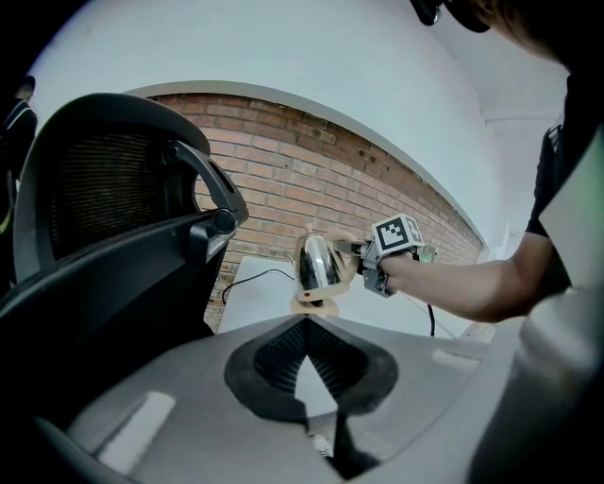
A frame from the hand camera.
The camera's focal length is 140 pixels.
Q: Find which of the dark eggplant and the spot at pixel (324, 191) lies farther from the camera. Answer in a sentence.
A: I don't see any dark eggplant in this image.
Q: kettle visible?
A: yes
